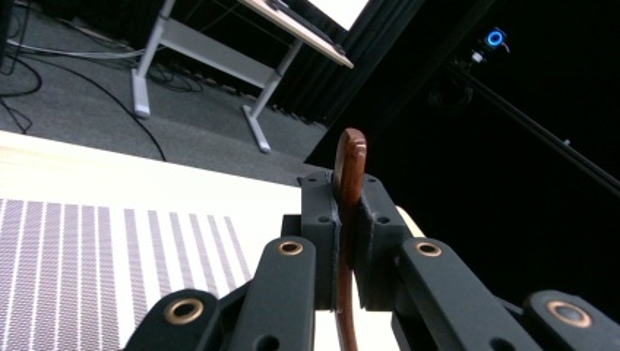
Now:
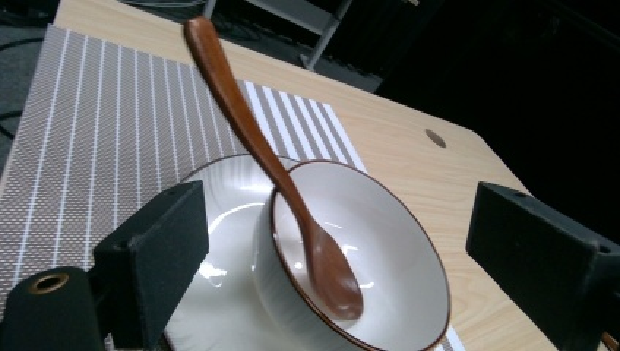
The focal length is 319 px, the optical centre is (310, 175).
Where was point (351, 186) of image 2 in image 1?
out of view
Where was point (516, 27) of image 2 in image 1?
[439, 92]
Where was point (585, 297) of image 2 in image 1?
on the gripper
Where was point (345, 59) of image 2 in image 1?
[289, 108]
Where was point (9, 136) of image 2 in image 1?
out of view
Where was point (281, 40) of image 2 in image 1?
[224, 90]
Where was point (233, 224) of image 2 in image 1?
out of view
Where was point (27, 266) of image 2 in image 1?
out of view
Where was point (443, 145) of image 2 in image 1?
hidden
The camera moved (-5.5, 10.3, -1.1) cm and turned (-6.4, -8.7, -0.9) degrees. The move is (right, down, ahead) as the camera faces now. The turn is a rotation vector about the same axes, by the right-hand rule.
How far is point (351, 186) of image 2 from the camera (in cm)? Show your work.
Match in image 1: out of view, so can't triangulate
Estimated depth ≈ 21.1 cm
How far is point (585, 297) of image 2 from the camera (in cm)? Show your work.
Match in image 1: it moves with the camera, so can't triangulate
Estimated depth ≈ 6.3 cm
